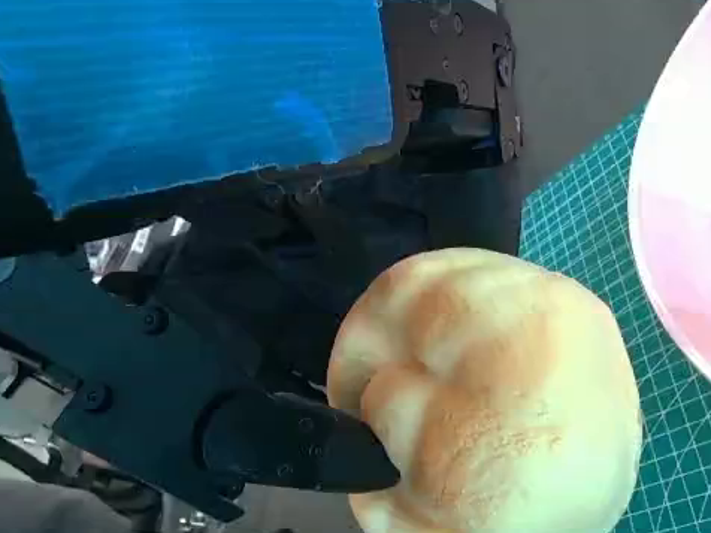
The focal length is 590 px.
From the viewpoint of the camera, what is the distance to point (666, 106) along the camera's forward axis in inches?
8.33

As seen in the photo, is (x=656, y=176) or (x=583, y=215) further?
(x=583, y=215)

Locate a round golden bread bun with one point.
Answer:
(490,406)

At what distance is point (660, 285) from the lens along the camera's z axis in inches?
7.31

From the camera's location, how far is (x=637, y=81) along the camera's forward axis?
146.2 cm

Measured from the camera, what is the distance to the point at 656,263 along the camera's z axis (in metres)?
0.19

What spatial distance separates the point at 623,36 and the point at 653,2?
10.5 centimetres

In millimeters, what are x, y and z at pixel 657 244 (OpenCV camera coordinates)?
(104, -8, 199)

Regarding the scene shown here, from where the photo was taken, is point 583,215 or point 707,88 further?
point 583,215

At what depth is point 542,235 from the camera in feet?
1.26

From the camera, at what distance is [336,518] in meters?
1.81

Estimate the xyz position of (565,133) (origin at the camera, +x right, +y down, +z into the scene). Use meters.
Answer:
(0.584, -0.370, 1.618)

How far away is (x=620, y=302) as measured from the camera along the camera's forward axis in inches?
12.19

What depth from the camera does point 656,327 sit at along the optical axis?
28.5cm

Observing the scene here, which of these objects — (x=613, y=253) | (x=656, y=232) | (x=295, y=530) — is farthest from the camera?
(x=295, y=530)

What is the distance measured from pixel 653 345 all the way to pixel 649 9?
1571 millimetres

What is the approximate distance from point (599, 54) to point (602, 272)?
5.040ft
